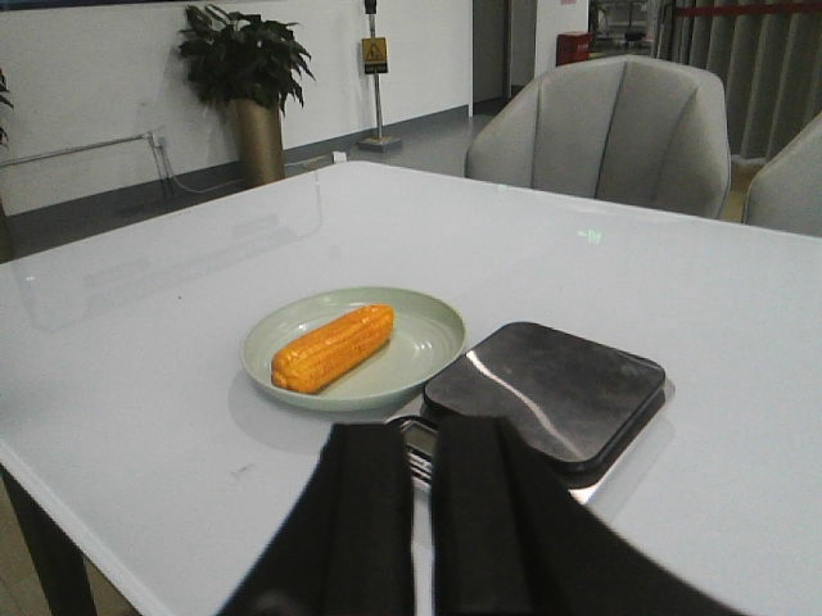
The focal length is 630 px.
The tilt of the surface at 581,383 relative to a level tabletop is 0 deg.
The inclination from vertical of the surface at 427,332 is 80 deg.
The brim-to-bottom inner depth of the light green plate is 21 mm.
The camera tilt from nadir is 63 deg.
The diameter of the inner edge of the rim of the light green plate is 192 mm.
